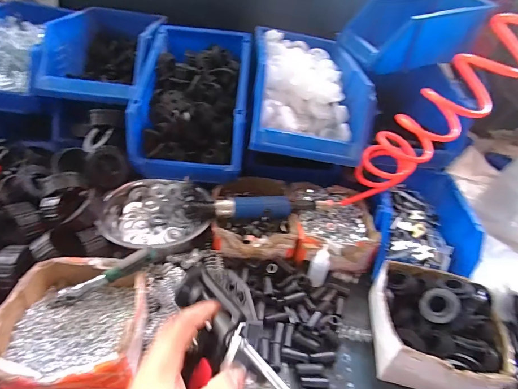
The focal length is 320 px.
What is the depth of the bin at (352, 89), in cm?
63.5
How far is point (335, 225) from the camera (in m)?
0.538
